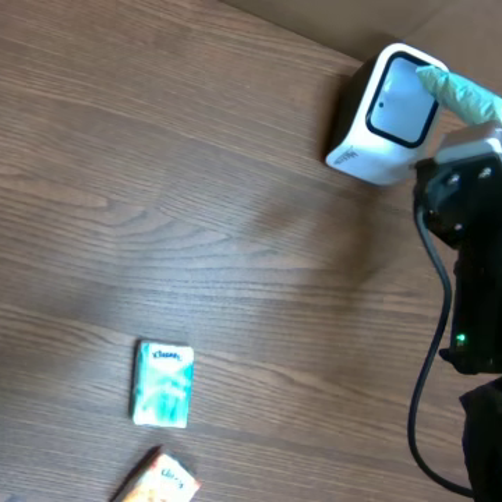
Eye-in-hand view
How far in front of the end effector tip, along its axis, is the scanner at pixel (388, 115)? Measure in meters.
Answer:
0.405
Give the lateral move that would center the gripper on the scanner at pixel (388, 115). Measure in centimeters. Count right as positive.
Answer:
18.4
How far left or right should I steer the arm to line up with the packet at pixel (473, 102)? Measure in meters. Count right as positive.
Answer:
0.232
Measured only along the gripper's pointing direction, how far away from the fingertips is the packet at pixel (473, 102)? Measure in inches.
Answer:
13.4
